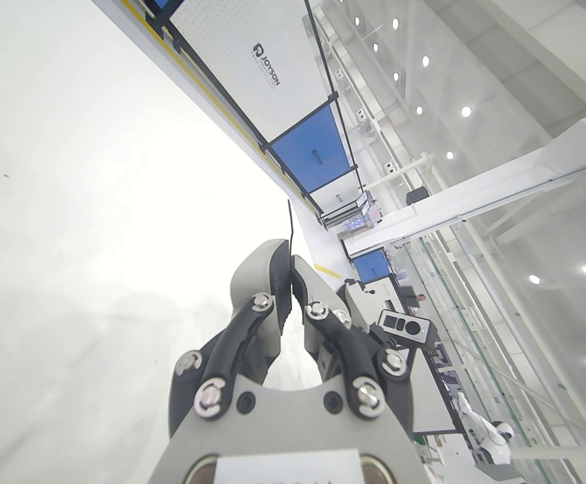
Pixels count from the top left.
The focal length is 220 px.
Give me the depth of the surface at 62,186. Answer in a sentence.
The depth of the surface at 62,186 is 0.5 ft.
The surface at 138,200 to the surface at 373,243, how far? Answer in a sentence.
The vector from the surface at 138,200 to the surface at 373,243 has a length of 14.9 ft.
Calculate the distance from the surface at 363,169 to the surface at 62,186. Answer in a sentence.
The distance separating the surface at 363,169 and the surface at 62,186 is roughly 19.7 ft.
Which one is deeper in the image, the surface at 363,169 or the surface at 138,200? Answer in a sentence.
From the camera's viewpoint, the farther of the surface at 138,200 and the surface at 363,169 is the surface at 363,169.
